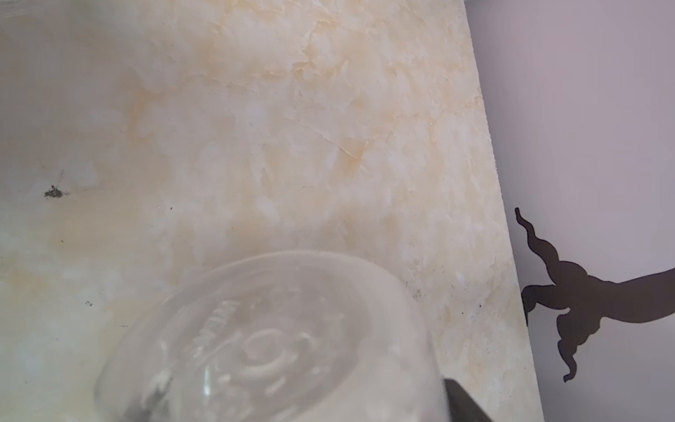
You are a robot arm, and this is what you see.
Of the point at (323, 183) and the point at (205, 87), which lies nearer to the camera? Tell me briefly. Going with the point at (205, 87).
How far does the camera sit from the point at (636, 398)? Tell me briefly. I'd estimate 57.3 centimeters.
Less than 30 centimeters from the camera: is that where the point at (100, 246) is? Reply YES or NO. YES
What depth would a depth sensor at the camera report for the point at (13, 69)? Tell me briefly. I'd say 18.0 centimeters.
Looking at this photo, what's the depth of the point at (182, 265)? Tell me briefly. It's about 23.4 centimeters away.
